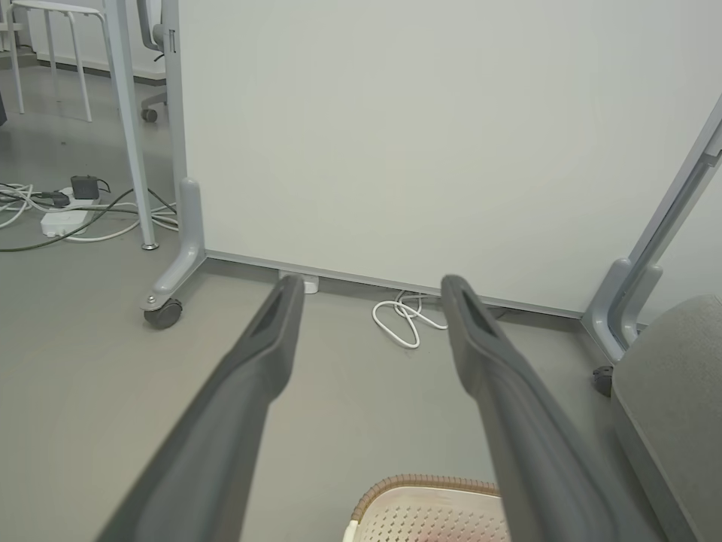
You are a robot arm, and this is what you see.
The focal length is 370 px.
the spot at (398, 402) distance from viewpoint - 66.5cm
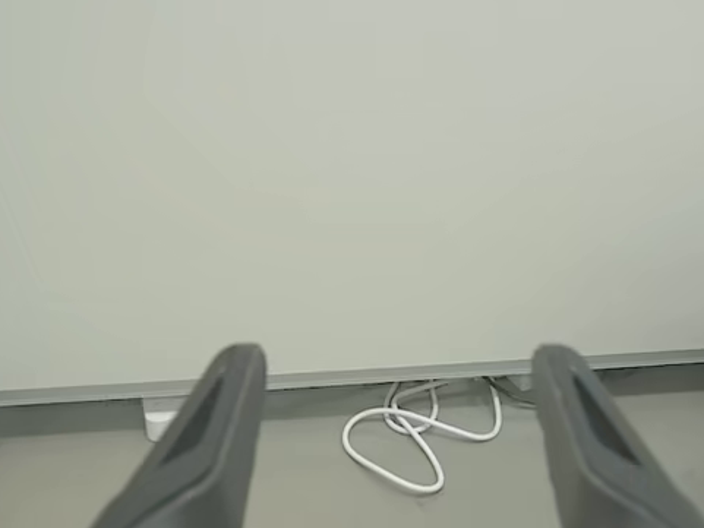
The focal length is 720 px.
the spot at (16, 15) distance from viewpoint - 64.4cm
